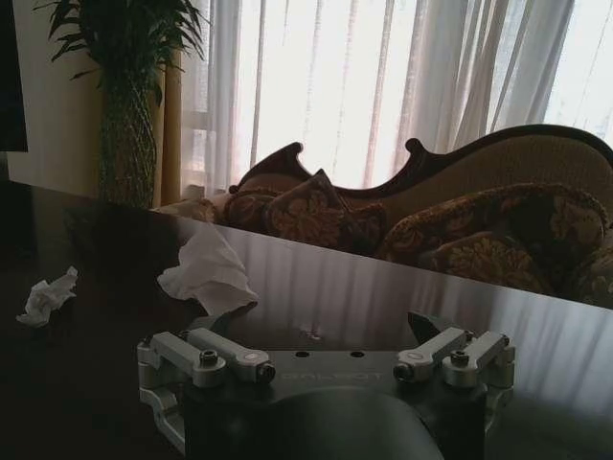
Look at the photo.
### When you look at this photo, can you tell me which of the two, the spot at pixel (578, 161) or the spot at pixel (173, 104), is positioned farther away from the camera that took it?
The spot at pixel (173, 104).

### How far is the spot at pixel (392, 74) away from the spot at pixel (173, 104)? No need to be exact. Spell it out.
Five feet.

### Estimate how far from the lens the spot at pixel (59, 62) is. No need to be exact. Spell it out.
Eight feet.

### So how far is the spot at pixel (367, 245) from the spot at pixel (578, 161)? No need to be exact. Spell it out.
Three feet.

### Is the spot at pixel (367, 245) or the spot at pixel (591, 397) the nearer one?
The spot at pixel (591, 397).

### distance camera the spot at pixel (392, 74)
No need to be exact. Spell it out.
Seven feet.

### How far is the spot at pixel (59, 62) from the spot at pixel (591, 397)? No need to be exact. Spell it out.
Ten feet.

